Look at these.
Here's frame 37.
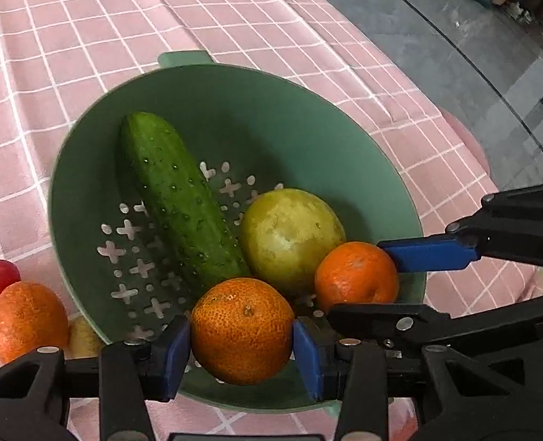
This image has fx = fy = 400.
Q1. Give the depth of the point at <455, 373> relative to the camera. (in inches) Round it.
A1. 3

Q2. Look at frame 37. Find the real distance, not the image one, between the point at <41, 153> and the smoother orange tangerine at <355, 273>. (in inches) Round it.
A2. 9

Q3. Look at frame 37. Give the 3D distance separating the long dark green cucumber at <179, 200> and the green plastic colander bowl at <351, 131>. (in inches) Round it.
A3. 5

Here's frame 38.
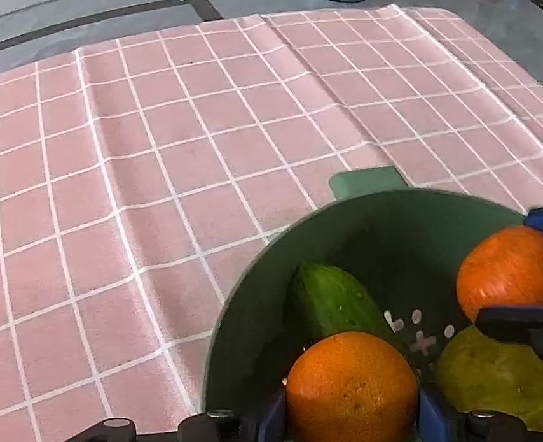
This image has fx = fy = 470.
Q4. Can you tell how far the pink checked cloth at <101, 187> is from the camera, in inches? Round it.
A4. 11

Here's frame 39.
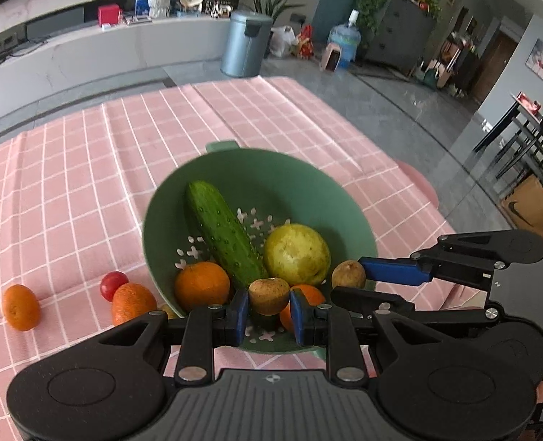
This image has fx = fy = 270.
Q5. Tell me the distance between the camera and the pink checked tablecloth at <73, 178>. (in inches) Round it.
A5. 11

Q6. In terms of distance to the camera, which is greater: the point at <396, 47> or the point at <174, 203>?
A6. point at <396, 47>

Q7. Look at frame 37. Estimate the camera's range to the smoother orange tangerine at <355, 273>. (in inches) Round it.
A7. 7

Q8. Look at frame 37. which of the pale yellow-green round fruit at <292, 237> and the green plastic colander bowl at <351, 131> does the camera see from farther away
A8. green plastic colander bowl

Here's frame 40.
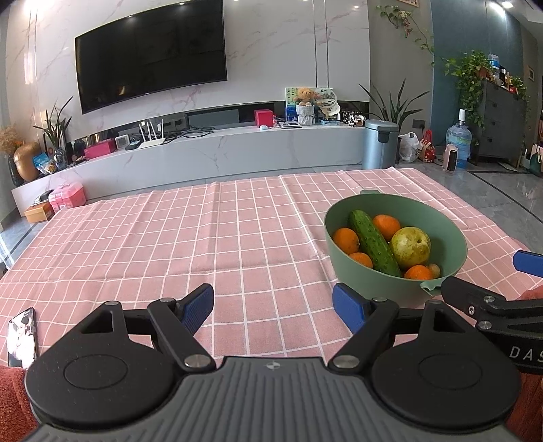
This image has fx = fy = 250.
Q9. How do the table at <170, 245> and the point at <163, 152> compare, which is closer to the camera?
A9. table at <170, 245>

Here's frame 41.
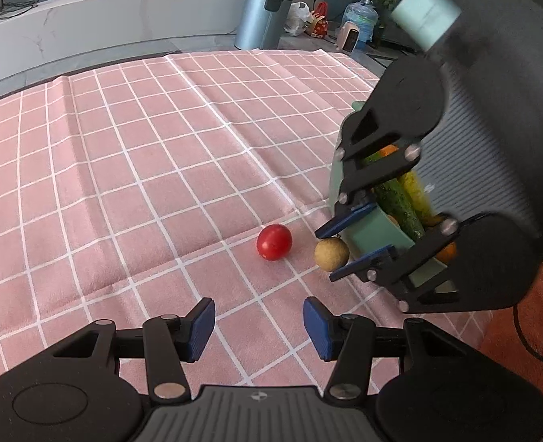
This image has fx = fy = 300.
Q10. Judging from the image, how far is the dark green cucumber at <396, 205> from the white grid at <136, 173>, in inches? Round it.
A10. 9

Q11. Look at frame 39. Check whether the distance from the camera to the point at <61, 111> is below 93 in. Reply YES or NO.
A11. YES

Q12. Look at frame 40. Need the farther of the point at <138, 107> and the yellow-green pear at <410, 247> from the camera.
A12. point at <138, 107>

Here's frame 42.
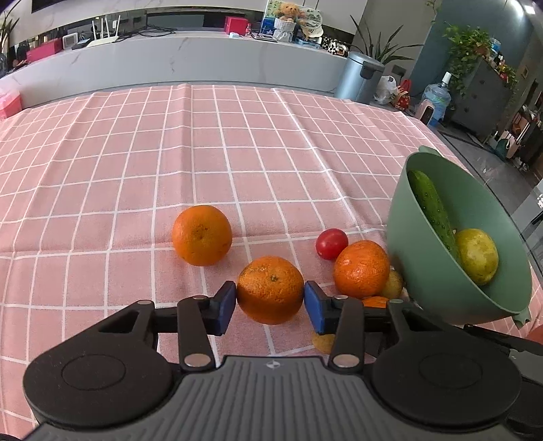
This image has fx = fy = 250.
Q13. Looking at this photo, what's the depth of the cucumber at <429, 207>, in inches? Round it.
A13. 8

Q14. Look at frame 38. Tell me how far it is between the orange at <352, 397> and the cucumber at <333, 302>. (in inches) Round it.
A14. 2

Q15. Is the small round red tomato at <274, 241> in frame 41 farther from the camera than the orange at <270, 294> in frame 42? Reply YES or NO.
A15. YES

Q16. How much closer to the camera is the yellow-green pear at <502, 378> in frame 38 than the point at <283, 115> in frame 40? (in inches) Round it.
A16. 68

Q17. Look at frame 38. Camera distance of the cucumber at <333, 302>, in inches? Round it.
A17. 7

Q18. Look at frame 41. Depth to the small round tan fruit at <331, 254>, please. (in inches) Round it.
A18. 8

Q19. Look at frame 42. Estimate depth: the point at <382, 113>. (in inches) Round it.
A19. 20

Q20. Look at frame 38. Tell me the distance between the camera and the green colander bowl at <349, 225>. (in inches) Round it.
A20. 8

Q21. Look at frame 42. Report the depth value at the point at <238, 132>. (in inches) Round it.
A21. 12

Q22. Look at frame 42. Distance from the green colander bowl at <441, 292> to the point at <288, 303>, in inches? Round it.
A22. 5

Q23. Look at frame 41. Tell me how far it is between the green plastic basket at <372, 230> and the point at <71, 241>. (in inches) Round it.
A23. 9

